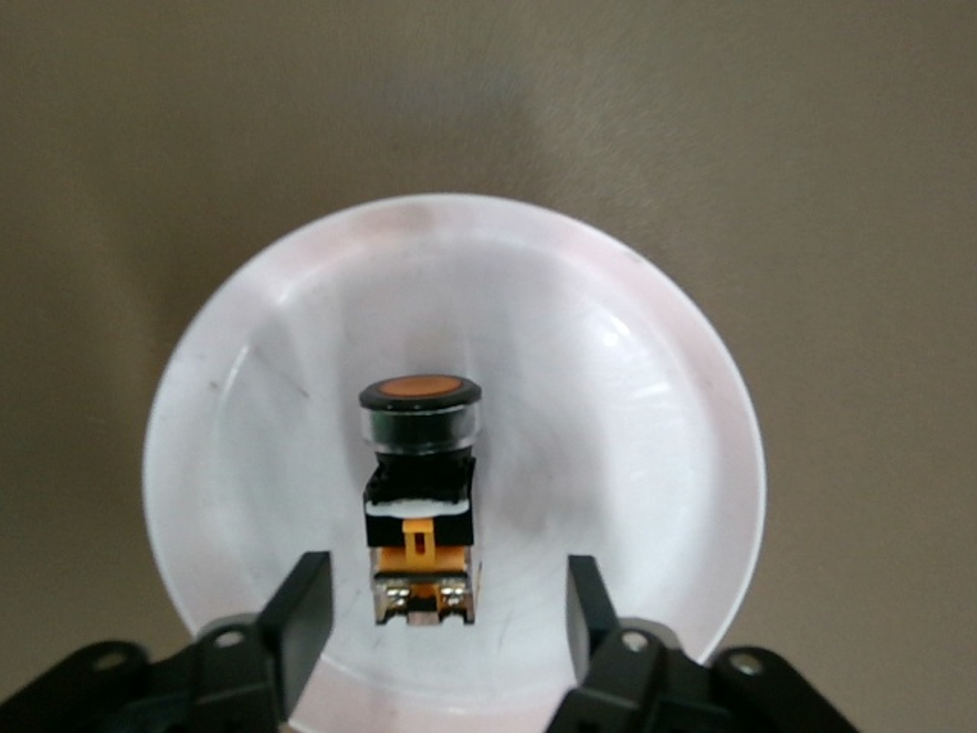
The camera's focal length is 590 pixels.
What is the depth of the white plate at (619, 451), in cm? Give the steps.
True span: about 18.4 cm
Opposite edges: (145, 464), (762, 464)
Apparent span = 762 - 145 = 617 px
Distance from the camera = focal length * true span / apparent span = 590 * 18.4 / 617 = 17.6 cm
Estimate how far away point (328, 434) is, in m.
0.188
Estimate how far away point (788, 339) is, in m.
0.184
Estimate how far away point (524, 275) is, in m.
0.175
